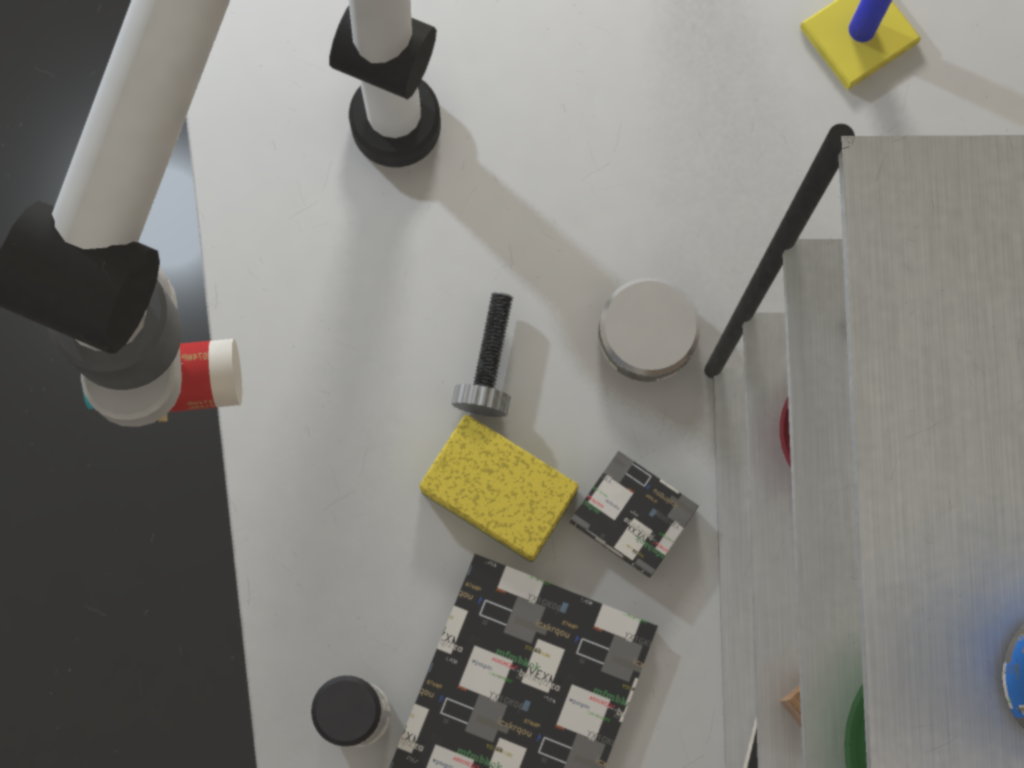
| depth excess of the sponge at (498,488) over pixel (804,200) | 0.44 m |
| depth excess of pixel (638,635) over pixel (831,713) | 0.40 m |
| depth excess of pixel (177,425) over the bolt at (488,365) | 0.82 m |
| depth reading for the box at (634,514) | 1.50 m |
